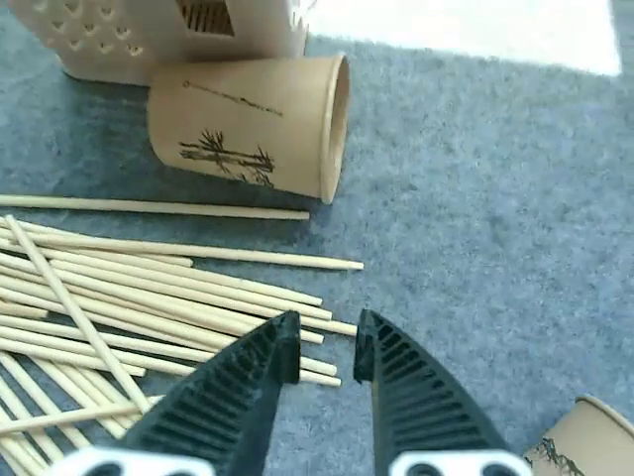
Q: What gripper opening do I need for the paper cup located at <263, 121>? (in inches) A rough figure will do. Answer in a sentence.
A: The real-world width of the paper cup located at <263, 121> is close to 2 in.
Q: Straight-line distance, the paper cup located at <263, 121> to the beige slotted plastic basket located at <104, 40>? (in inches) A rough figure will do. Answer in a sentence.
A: The straight-line distance between the paper cup located at <263, 121> and the beige slotted plastic basket located at <104, 40> is 4 in.
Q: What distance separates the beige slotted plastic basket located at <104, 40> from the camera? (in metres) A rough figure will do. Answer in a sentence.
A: The beige slotted plastic basket located at <104, 40> sits 0.23 m from the camera.
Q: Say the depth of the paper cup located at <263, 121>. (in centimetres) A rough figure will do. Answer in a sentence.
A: Relative to the camera, the paper cup located at <263, 121> sits at a depth of 20 cm.
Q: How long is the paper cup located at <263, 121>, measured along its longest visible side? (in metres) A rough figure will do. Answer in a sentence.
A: At full length, the paper cup located at <263, 121> measures close to 0.10 m.
